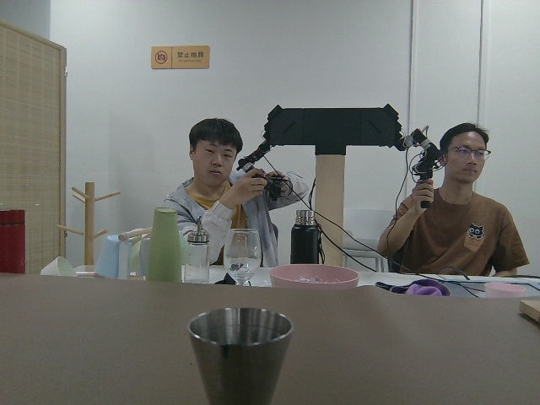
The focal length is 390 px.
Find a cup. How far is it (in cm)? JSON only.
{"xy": [239, 343], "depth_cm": 18.9}
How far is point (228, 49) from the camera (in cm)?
260.9
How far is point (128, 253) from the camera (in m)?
0.863
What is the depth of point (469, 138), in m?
1.500
